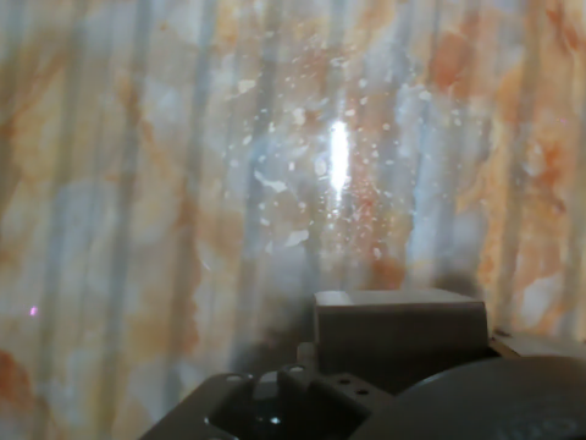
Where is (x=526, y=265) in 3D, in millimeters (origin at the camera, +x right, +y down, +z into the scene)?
(164, 32, 385)

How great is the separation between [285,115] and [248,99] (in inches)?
1.11

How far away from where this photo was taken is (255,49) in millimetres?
391

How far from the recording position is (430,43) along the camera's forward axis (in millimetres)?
387

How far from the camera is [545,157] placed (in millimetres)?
385

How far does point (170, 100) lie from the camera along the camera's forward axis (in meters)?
0.393

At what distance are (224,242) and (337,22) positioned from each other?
0.571ft

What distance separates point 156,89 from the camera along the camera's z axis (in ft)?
1.290

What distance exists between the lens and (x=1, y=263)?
396 millimetres

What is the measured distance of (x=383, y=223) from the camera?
38.9cm

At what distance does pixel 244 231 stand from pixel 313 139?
0.081 meters

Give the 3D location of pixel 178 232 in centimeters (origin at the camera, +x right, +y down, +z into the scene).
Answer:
(-8.1, 0.9, 39.3)

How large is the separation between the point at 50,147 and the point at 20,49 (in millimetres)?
72

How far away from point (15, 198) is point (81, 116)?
7.4cm

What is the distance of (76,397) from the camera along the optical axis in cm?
39.4

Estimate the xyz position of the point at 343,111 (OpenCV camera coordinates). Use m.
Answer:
(0.036, -0.076, 0.389)

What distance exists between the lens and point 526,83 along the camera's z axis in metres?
0.385

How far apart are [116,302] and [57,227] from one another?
0.220 feet
